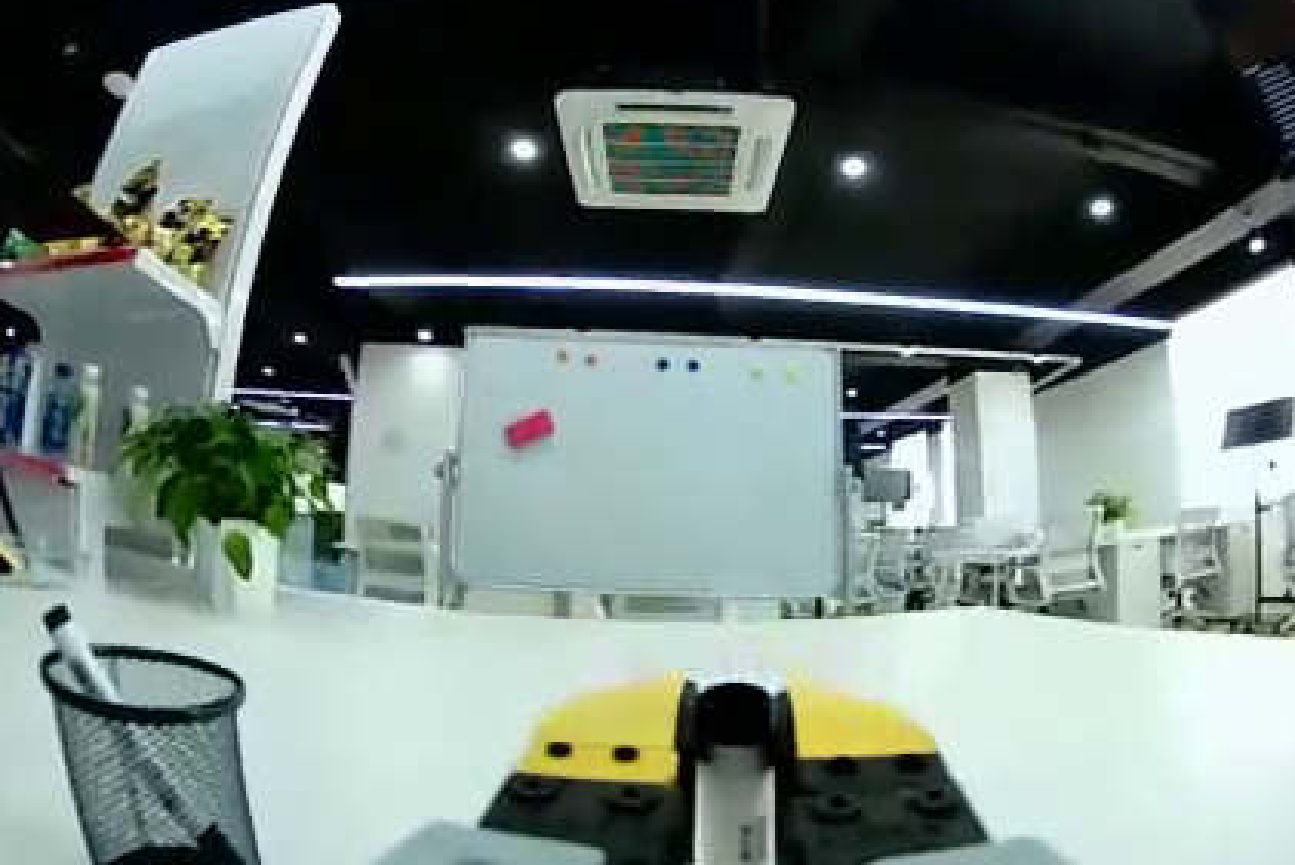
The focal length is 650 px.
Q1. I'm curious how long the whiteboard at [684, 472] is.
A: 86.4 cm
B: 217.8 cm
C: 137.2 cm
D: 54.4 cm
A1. A: 86.4 cm

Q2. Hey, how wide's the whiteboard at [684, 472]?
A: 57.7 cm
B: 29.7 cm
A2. A: 57.7 cm

